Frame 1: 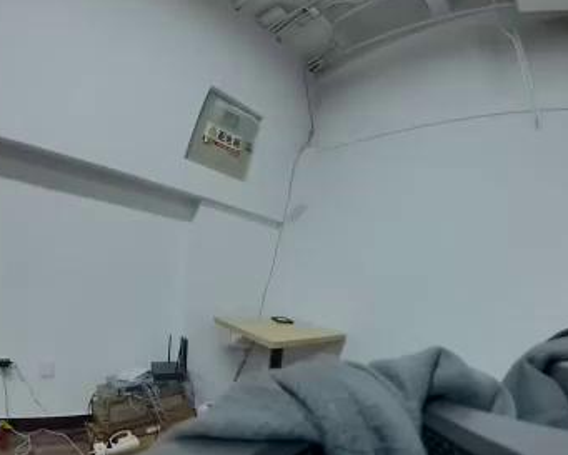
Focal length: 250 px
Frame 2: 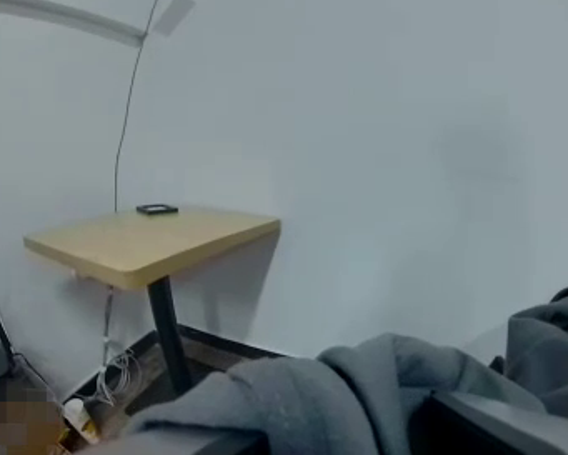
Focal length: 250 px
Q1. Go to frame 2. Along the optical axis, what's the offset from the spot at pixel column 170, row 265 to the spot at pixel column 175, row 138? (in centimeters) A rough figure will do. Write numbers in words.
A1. sixty centimetres

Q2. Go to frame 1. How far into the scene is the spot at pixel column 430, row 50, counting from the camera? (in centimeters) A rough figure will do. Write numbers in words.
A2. one hundred fifty centimetres

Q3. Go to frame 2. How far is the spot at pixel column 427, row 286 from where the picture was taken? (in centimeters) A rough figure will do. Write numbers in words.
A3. seventy-two centimetres

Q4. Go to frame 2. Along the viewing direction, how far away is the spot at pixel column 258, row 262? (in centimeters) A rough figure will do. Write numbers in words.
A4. ninety-nine centimetres

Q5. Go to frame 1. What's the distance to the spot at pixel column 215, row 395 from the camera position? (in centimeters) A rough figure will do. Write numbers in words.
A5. one hundred fifty-three centimetres

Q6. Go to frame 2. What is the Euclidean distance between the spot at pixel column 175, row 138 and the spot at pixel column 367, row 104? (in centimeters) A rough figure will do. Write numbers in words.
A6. seventy-six centimetres

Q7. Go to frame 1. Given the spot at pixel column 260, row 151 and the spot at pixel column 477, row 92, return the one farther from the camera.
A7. the spot at pixel column 260, row 151

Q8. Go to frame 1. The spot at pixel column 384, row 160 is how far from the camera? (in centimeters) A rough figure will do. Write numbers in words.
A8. one hundred fifty-five centimetres

